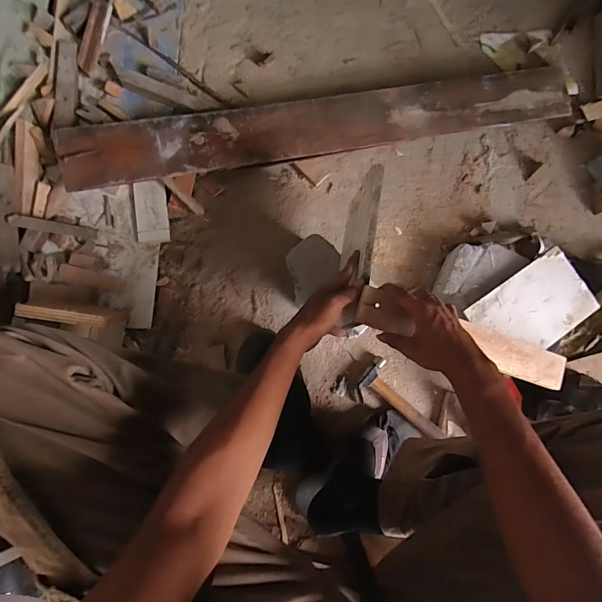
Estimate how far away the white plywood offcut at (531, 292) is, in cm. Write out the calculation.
Opposite edges: (468, 321), (563, 253)
Real size ≈ 22.6 cm
Size in pixels = √((563 − 468)² + (321 − 253)²) = 117 px
Focal length ≈ 360 px
Distance from the camera = focal length × real size / size in pixels = 360 × 22.6 / 117 = 69.5 cm
